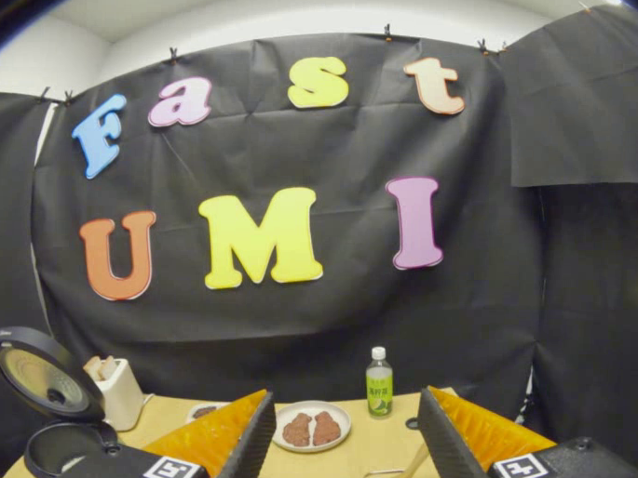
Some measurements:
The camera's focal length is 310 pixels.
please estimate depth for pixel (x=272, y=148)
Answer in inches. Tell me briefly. From the lens, pixel (x=272, y=148) is about 34.9 in away.
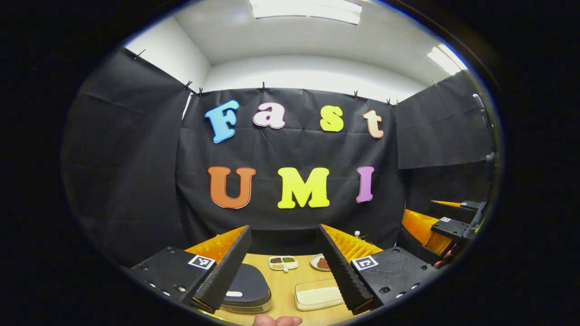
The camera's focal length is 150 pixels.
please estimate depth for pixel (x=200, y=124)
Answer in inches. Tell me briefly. From the lens, pixel (x=200, y=124) is about 35.2 in away.
